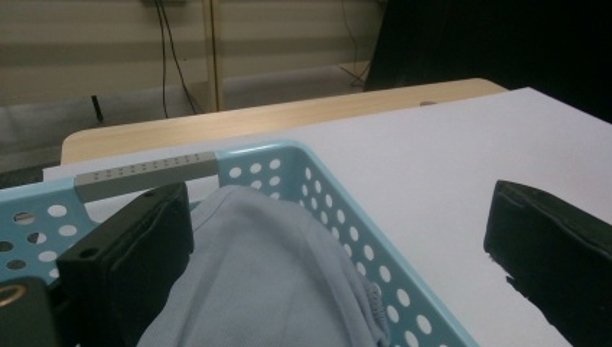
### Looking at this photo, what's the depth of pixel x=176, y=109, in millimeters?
1501 millimeters.

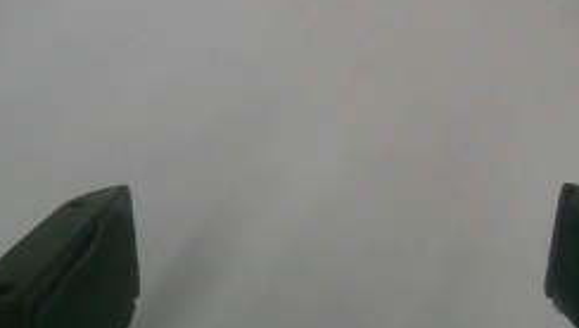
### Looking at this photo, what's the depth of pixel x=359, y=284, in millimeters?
169 millimeters.

